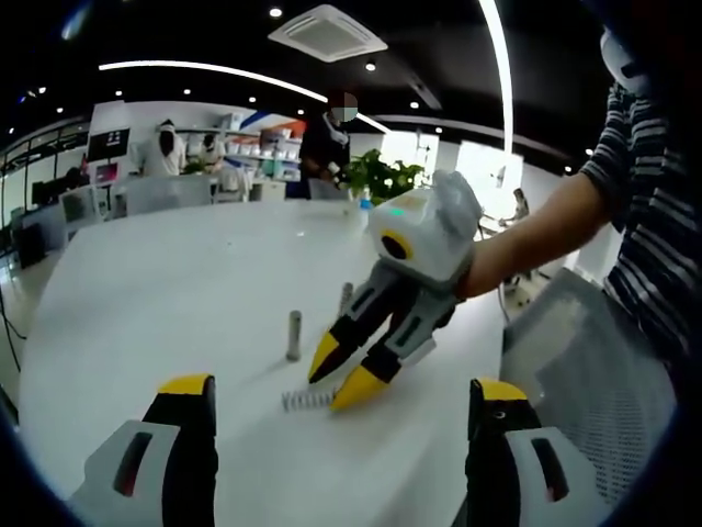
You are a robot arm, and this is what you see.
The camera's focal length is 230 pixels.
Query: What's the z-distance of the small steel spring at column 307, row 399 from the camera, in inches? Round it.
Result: It's roughly 7 inches from the lens.
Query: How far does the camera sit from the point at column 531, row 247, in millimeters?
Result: Somewhere near 185 millimeters.
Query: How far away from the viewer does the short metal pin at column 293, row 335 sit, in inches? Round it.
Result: Around 9 inches.
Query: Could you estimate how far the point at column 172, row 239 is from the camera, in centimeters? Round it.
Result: Close to 48 centimeters.
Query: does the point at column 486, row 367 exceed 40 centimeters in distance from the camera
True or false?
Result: false
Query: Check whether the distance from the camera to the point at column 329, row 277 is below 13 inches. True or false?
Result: false
